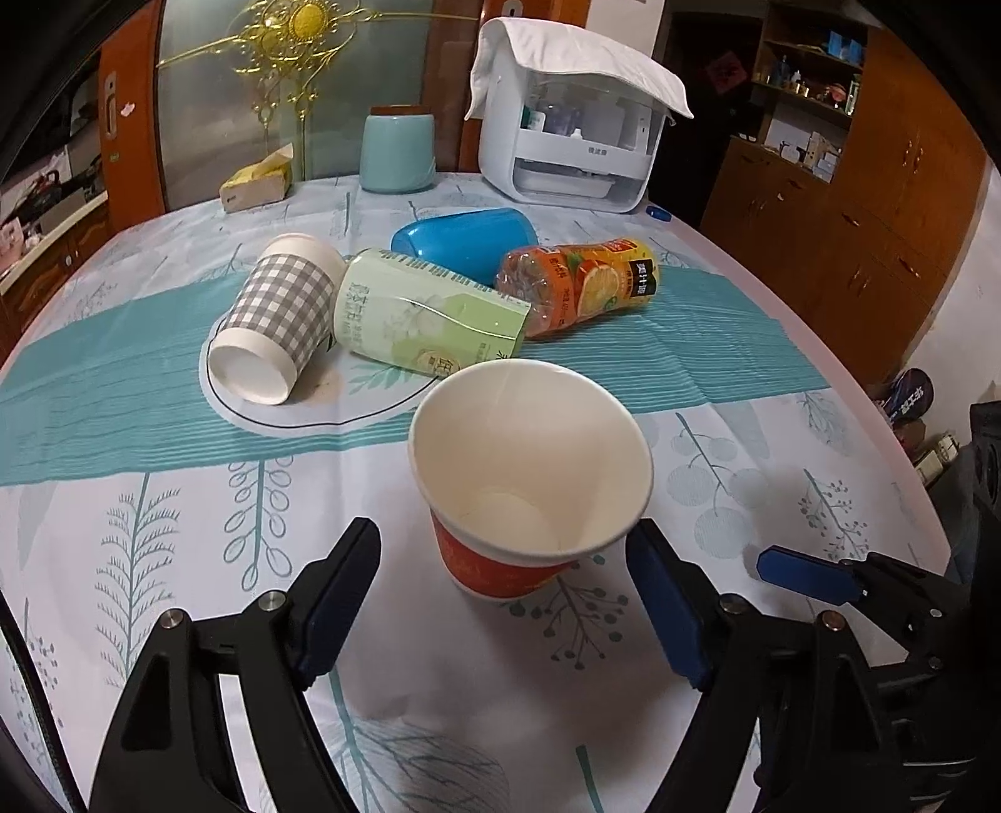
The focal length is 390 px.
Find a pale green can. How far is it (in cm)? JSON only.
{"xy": [426, 313], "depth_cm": 18.7}
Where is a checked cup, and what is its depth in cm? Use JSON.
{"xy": [282, 319], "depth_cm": 17.1}
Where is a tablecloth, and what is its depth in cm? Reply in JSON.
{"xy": [636, 719], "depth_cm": 11.6}
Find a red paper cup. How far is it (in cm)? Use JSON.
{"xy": [526, 482], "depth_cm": 15.2}
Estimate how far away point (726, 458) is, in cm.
22.1
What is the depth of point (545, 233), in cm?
41.8
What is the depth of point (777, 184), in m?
1.226
